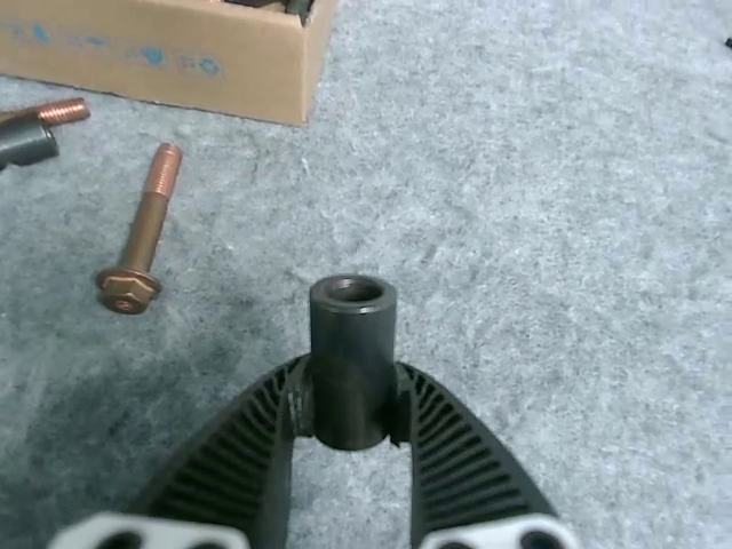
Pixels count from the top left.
For this photo, is the black sleeve at x=352, y=332 or the surface at x=490, y=100 closer to the camera?
black sleeve at x=352, y=332
which one closer to camera, the surface at x=501, y=355 or the surface at x=583, y=64?
surface at x=501, y=355
Which one's further back, the surface at x=612, y=137 or the surface at x=669, y=341?
surface at x=612, y=137
How far is the black sleeve at x=352, y=332 to the surface at x=651, y=82 (millimetres)?
247
